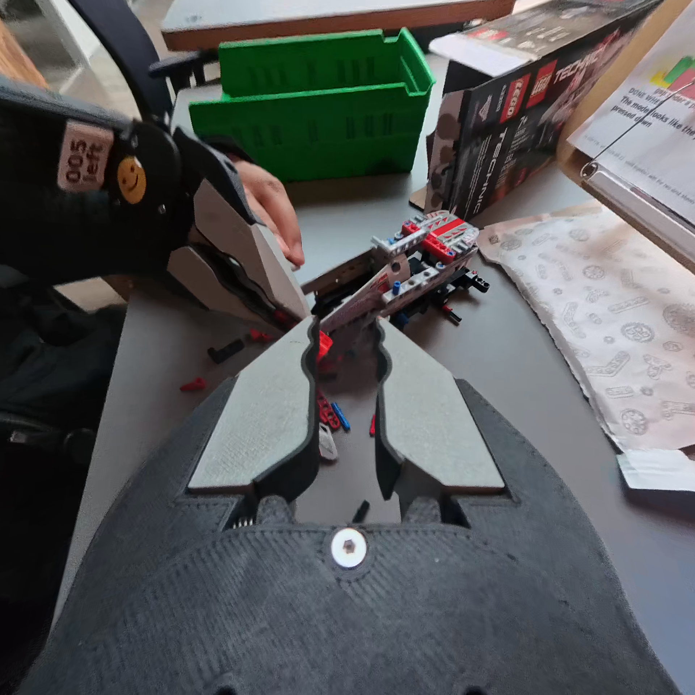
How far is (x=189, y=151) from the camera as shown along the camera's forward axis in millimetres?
163

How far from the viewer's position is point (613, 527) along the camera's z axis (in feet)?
0.620

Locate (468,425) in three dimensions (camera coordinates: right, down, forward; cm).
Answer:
(3.3, 2.1, 7.8)

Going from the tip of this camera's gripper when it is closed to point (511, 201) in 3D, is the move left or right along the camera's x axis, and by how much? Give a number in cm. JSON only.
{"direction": "right", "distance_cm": 20.8}

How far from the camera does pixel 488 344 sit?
10.40 inches

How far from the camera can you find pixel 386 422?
0.078 m

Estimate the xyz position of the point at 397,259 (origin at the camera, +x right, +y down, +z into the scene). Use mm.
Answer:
(36, -63, 209)

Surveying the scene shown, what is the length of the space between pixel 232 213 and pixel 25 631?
1.237ft

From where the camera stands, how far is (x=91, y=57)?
3.265m

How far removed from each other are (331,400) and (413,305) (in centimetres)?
10.5

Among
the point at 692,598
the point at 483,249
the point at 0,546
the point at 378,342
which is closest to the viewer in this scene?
the point at 378,342

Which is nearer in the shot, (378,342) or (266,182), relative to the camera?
(378,342)

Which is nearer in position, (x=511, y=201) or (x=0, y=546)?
(x=0, y=546)

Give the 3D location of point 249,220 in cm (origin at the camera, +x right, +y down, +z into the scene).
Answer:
(-5.3, -6.9, 15.8)

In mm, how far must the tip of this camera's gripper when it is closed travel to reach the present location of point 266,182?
120

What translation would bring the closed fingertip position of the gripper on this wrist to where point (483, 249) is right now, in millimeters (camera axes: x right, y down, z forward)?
(151, -95, 171)

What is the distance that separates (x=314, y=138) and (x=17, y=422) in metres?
0.411

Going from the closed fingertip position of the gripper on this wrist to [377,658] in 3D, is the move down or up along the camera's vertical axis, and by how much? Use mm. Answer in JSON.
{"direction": "down", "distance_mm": 55}

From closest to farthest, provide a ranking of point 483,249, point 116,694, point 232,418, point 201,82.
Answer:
point 116,694 < point 232,418 < point 483,249 < point 201,82

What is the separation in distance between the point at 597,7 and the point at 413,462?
1.719 ft

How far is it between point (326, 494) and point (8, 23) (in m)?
5.290

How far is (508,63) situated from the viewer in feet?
0.798

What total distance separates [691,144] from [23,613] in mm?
643

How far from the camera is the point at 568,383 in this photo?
0.241 metres

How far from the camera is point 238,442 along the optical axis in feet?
0.239

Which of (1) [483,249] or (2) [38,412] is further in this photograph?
(1) [483,249]

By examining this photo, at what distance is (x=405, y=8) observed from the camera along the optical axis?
1.990ft
